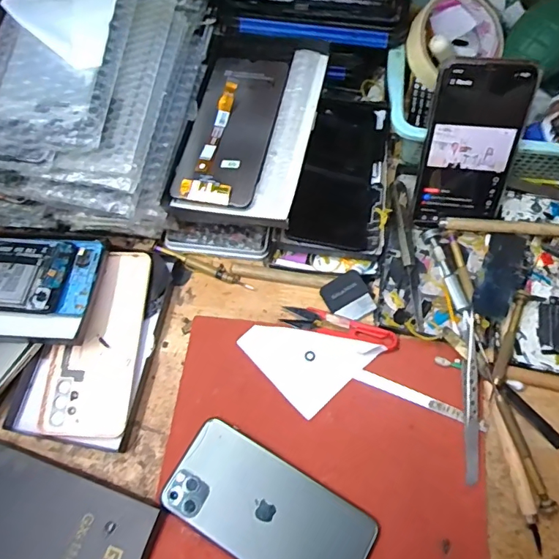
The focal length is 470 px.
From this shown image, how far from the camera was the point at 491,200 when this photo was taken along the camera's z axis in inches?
16.48

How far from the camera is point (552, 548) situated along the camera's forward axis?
1.127ft

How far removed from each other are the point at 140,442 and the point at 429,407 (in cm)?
23.7

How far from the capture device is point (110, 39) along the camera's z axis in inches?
13.88

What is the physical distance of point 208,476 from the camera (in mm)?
358

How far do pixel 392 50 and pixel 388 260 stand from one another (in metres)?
0.196

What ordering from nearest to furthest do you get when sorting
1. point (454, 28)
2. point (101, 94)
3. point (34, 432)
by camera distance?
point (101, 94)
point (34, 432)
point (454, 28)

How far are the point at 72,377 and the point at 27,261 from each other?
0.110 metres

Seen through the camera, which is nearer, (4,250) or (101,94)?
(101,94)

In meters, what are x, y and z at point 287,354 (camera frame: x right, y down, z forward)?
(0.007, 0.064, 0.403)

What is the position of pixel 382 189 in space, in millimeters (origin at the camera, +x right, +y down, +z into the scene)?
(96, -84, 443)

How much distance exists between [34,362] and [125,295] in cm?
9.2

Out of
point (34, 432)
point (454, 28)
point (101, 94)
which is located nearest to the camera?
point (101, 94)

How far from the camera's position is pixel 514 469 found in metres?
0.360

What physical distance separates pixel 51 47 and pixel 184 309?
0.752 ft

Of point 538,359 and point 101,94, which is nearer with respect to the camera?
point 101,94

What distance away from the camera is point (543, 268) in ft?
1.403

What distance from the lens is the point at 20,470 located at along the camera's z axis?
359mm

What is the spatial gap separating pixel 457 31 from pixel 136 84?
29.1cm

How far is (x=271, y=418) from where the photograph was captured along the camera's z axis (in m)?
0.385

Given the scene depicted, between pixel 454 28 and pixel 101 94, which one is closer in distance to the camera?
pixel 101 94

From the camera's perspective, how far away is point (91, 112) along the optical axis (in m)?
0.329

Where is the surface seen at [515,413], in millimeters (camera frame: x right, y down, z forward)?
(190, 108, 381)
